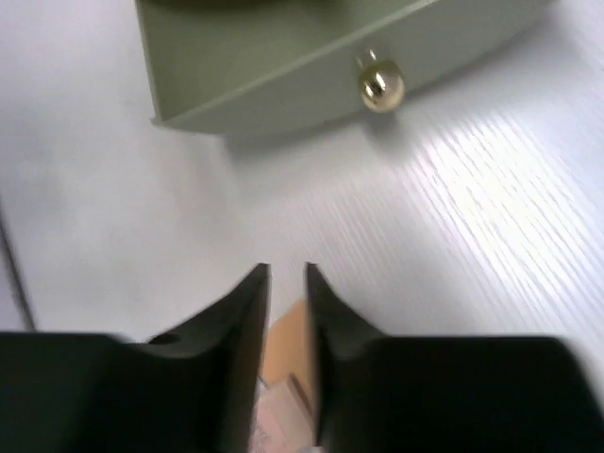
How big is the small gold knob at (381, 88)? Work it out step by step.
Actual size ≈ 2.3 cm
Opposite edges: (377, 63), (386, 112)
Apparent size = √((386 − 377)² + (112 − 63)²) = 50 px
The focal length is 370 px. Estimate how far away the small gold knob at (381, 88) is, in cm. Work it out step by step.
Depth = focal length × actual size / apparent size = 370 × 2.3 / 50 = 17.0 cm
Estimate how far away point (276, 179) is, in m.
0.265
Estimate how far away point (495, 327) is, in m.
0.208
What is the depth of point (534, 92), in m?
0.205
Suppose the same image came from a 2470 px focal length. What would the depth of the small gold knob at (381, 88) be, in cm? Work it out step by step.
Depth = focal length × actual size / apparent size = 2470 × 2.3 / 50 = 113.6 cm
